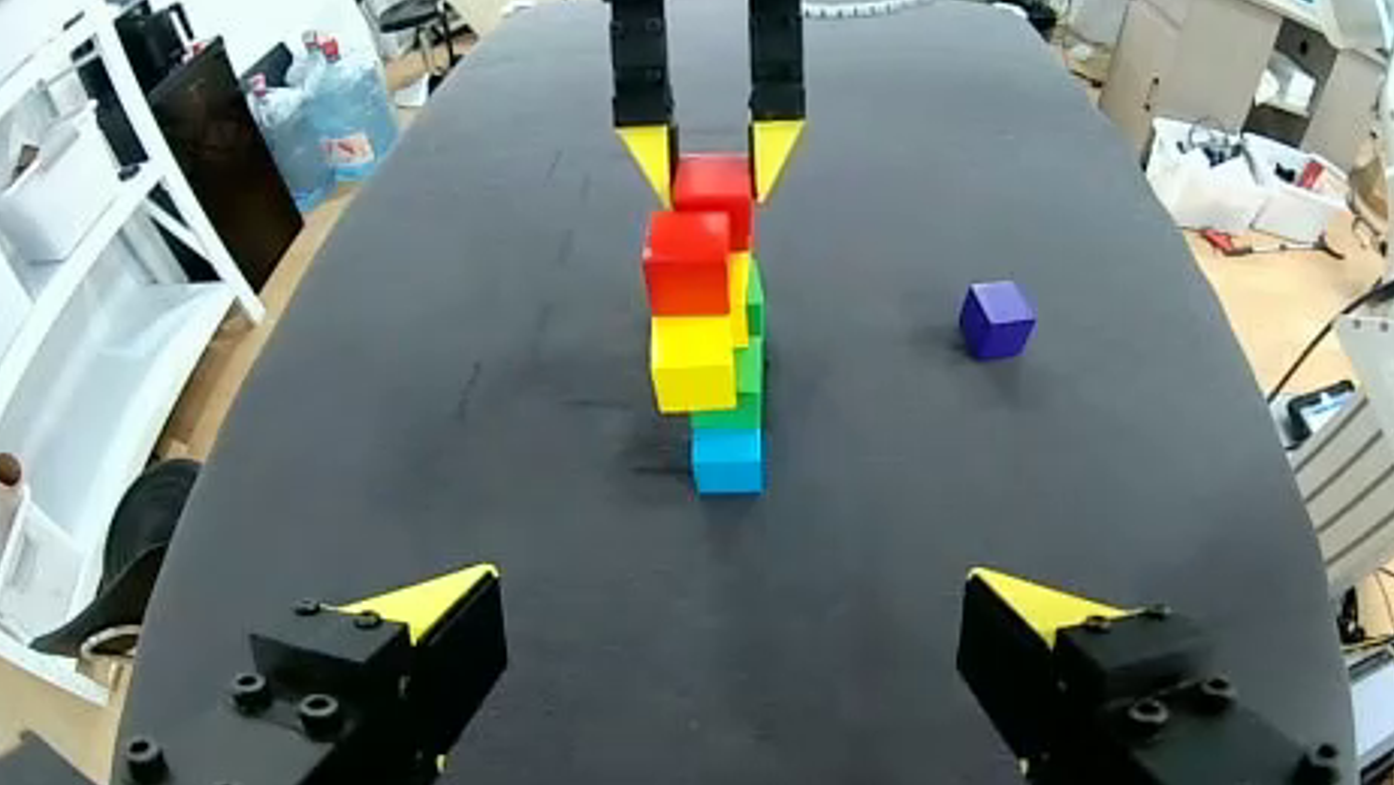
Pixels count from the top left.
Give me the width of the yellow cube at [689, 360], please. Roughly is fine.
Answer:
3 cm.
